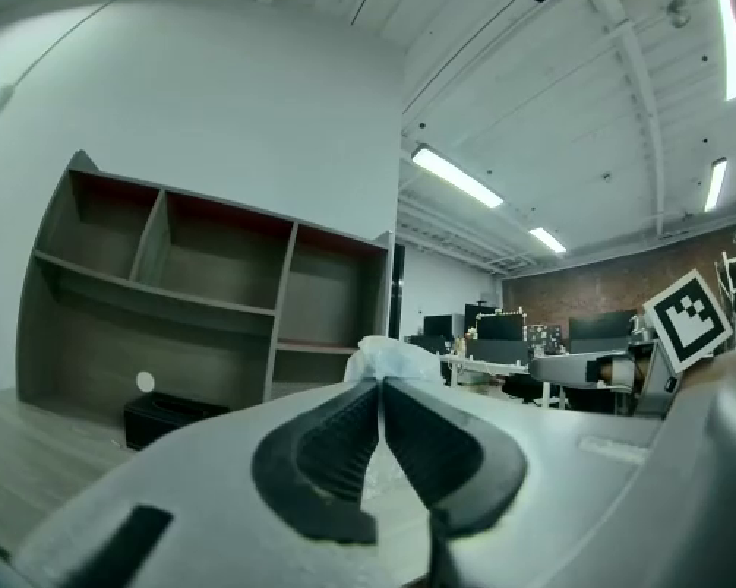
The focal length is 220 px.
(1) Tell me if the spot at (505, 362) is nearer to the camera than 80 centimeters. Return JSON.
Solution: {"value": false}
(2) Tell me if the spot at (220, 220) is nearer to the camera than 100 centimeters. Return JSON.
Solution: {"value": true}
(3) Tell me if the spot at (566, 299) is nearer to the camera than 200 centimeters. Return JSON.
Solution: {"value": false}
(4) Tell me if the spot at (480, 160) is nearer to the camera than 300 centimeters. Return JSON.
Solution: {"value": true}
(5) Tell me if the spot at (218, 290) is nearer to the camera than 70 centimeters. Return JSON.
Solution: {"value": true}
(6) Tell me if the spot at (234, 206) is nearer to the camera than 18 centimeters. Return JSON.
Solution: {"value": false}
